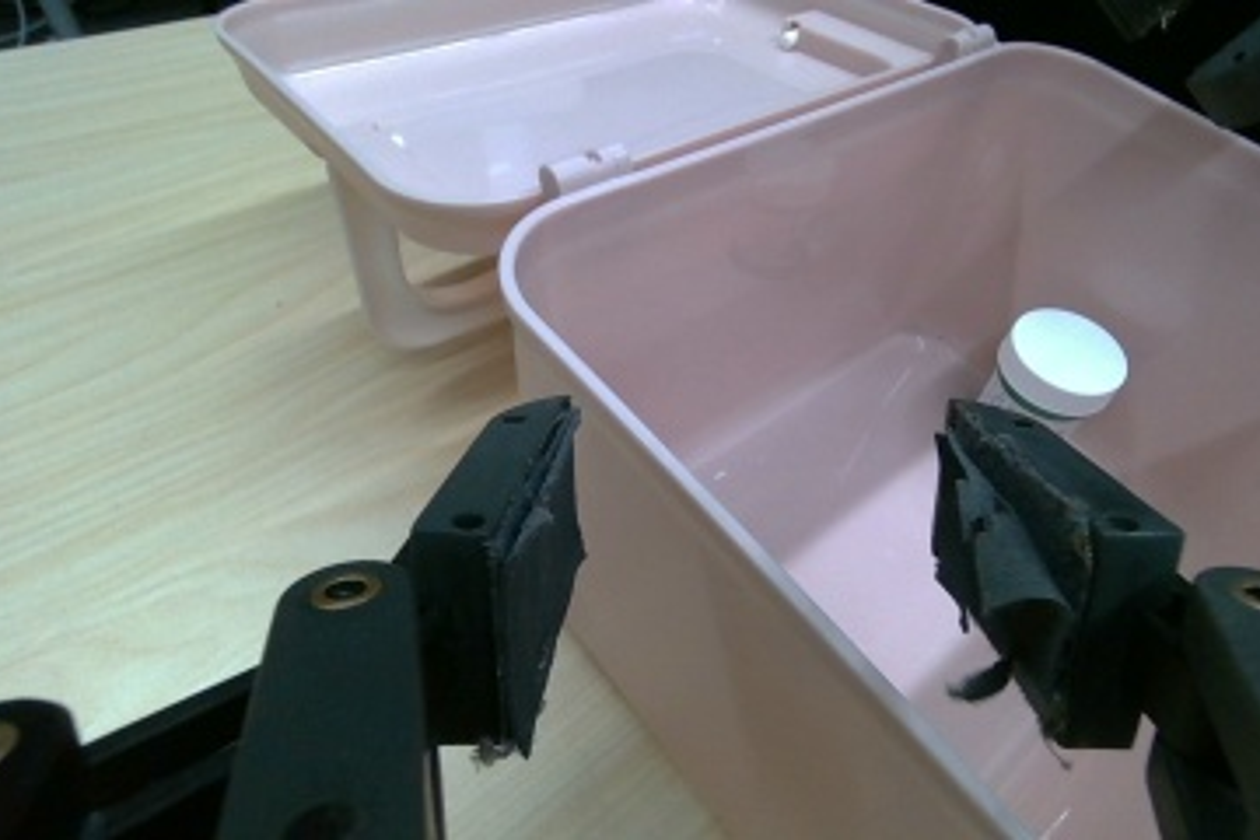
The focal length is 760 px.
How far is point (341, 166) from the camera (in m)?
0.208
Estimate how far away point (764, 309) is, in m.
0.255
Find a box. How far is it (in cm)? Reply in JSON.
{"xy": [1184, 229], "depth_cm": 24.5}
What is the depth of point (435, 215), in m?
0.189
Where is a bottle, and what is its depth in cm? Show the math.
Location: (1062, 362)
Opposite edges: (1007, 340), (1113, 393)
Size in pixels = sqrt((1113 - 1007)^2 + (393 - 340)^2) = 119 px
Real size ≈ 3.8 cm
Depth = focal length * real size / size in pixels = 760 * 3.8 / 119 = 24.3 cm
